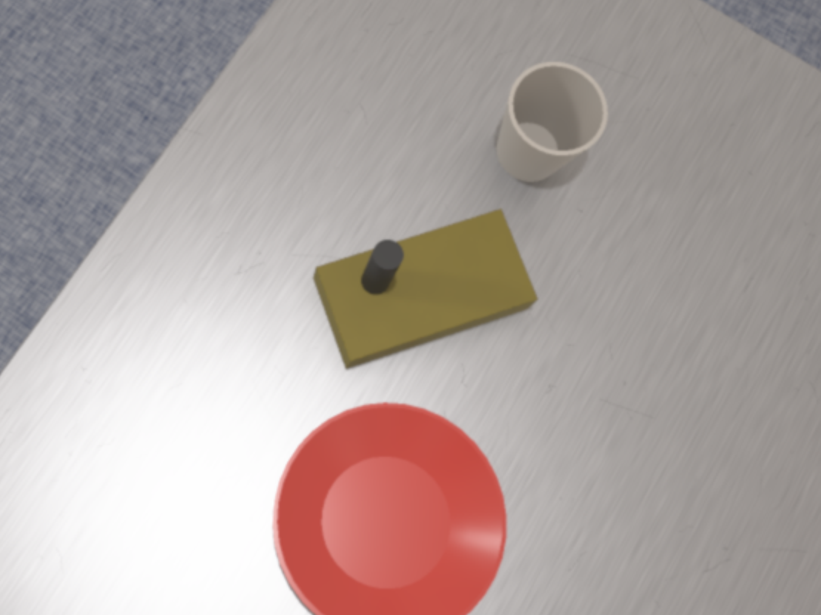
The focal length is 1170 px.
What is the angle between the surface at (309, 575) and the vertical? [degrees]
56°

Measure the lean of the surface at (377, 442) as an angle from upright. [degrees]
61°

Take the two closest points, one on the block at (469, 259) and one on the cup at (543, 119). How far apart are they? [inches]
1.3 in

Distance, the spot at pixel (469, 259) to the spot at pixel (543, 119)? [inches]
5.1 in

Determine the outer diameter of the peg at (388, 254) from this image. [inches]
0.8 in

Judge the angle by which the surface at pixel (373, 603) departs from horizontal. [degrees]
31°

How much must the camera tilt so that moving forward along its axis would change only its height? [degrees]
17°

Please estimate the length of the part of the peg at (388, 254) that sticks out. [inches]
2.5 in

